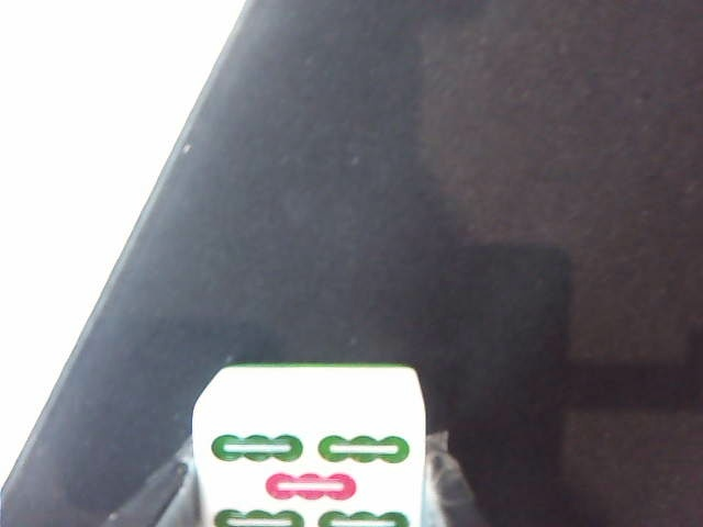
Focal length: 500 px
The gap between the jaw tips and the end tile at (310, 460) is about 3 millimetres.
